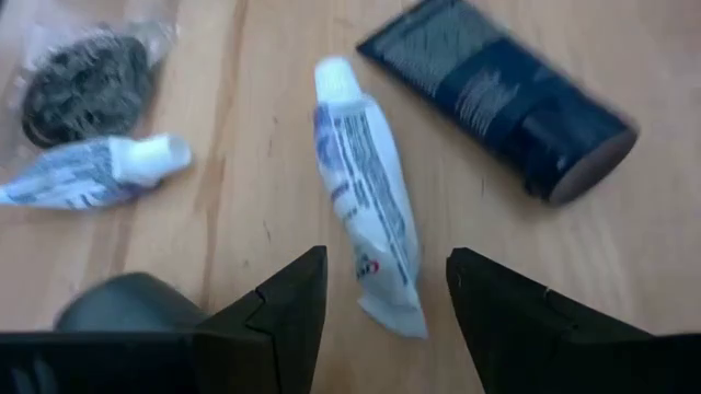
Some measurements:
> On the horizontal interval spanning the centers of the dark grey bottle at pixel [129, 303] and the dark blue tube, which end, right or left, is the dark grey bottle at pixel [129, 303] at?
left
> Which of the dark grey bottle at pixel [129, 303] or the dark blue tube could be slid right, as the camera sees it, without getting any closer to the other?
the dark blue tube
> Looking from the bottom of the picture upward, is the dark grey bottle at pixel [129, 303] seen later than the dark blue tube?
no
